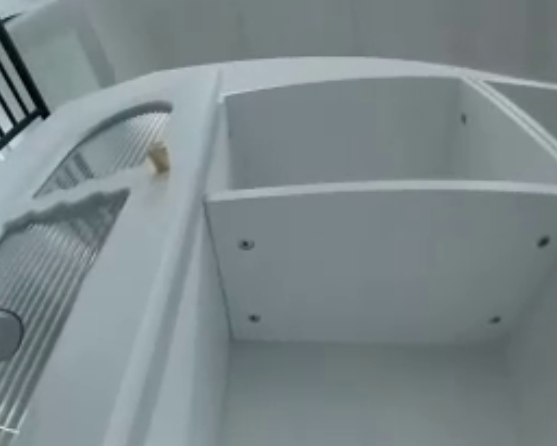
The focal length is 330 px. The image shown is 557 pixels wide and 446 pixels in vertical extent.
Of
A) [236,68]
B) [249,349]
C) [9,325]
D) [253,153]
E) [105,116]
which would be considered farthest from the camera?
[236,68]

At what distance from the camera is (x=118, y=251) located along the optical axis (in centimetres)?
21.4

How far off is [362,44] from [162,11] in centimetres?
194.0

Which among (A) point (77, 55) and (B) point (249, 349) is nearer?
(B) point (249, 349)

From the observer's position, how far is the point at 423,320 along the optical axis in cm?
41.7

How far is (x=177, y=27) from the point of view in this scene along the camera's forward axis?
125.52 inches

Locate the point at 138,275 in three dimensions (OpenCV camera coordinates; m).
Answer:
(-0.086, 0.031, 0.195)

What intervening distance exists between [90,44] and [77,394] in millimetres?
4008

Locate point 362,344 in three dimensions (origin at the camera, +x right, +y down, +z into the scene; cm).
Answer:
(11.7, 15.3, 44.6)

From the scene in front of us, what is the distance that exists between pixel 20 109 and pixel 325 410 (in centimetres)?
269.6

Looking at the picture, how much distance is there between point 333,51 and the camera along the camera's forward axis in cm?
346.3

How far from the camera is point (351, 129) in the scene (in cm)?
59.9

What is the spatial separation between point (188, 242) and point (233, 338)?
0.795 feet

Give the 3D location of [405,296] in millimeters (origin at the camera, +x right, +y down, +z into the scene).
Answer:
(144, 76, 389)

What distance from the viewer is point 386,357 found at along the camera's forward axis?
43.3cm

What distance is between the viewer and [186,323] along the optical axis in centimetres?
22.6

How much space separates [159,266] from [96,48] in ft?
12.845

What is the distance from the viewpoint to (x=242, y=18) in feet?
10.547

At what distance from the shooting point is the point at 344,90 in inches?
22.08

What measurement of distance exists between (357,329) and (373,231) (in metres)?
0.155

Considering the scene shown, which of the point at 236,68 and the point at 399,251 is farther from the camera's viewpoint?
the point at 236,68

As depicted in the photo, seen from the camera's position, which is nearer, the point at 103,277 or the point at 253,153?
the point at 103,277

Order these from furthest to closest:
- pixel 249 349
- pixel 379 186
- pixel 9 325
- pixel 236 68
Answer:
pixel 236 68 > pixel 249 349 > pixel 379 186 > pixel 9 325
